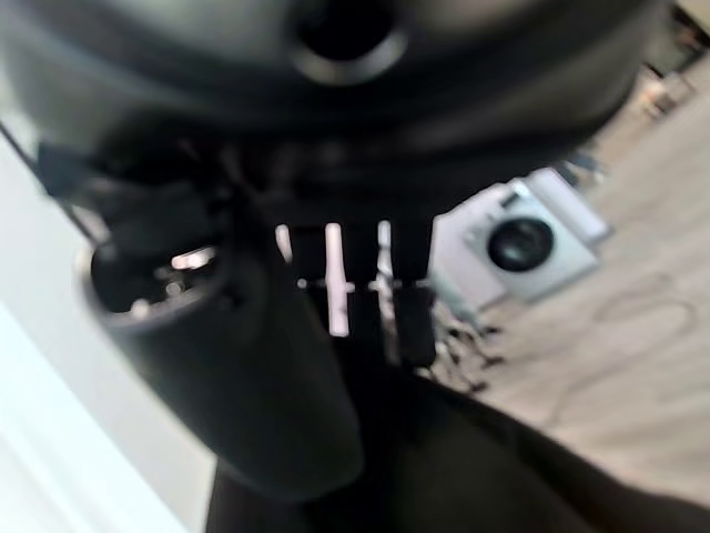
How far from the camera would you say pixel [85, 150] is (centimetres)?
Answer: Approx. 5.5 centimetres
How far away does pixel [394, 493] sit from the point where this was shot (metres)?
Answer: Approx. 0.099 metres
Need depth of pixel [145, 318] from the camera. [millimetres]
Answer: Approx. 63 millimetres
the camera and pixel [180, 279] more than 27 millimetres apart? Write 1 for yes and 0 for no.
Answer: 1
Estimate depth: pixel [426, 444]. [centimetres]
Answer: Approx. 10.5 centimetres
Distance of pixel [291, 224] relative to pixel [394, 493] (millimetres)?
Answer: Approx. 83 millimetres
